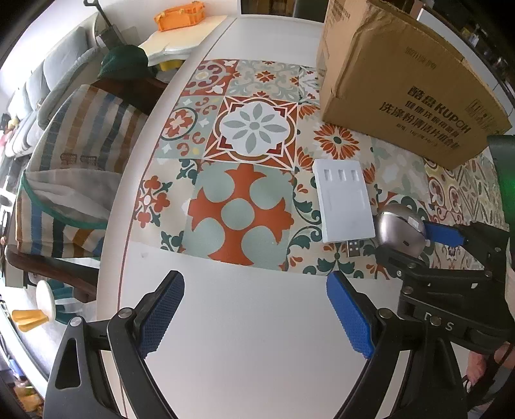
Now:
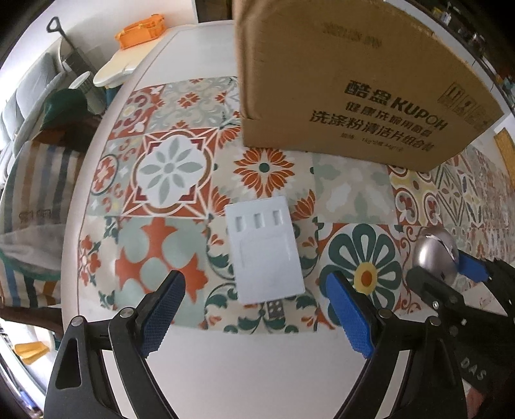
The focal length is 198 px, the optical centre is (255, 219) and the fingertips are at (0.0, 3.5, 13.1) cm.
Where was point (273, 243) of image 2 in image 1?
[352, 194]
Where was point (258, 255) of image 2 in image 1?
[342, 201]
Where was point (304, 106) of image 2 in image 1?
[378, 97]
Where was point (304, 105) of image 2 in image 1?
[379, 96]
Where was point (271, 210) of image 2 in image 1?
[350, 169]
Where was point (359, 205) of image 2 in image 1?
[405, 182]
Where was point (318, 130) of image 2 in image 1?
[382, 117]
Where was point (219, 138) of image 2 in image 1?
[299, 111]
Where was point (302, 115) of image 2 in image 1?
[375, 103]
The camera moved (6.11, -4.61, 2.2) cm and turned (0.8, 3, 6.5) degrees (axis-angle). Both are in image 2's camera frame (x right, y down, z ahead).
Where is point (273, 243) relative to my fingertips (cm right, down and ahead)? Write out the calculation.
Same point in image 1: (352, 194)
Lens distortion: too large to triangulate
Depth by eye ≈ 14.0 cm
Right of the camera = (x - centre x) · depth / focal length = (273 - 255) · 14.0 / 198 = 1.3 cm
Down from the camera = (y - centre y) · depth / focal length = (243 - 219) · 14.0 / 198 = 1.7 cm
Offset = (right, down, depth) - fingertips = (1.3, 1.7, 14.0) - (0.0, 3.5, 13.1) = (1.3, -1.8, 0.9) cm
Is that point where the fingertips would close? maybe
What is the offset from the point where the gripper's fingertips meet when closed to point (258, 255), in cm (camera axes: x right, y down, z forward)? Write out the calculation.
Same point in image 1: (342, 201)
Lens distortion: too large to triangulate
Depth by eye ≈ 13.8 cm
Right of the camera = (x - centre x) · depth / focal length = (258 - 255) · 13.8 / 198 = 0.2 cm
Down from the camera = (y - centre y) · depth / focal length = (255 - 219) · 13.8 / 198 = 2.5 cm
Offset = (right, down, depth) - fingertips = (0.2, 2.5, 13.8) - (0.0, 3.5, 13.1) = (0.2, -1.0, 0.7) cm
Is that point where the fingertips would close? maybe
